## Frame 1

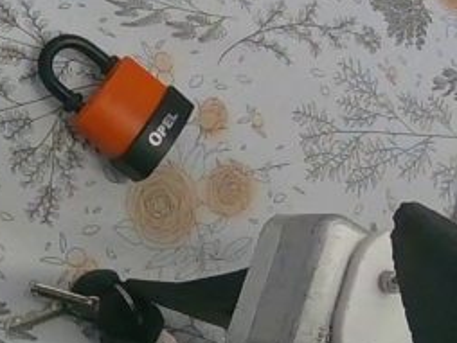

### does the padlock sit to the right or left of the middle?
Left.

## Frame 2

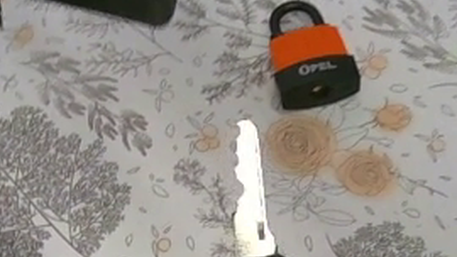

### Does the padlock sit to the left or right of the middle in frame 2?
Right.

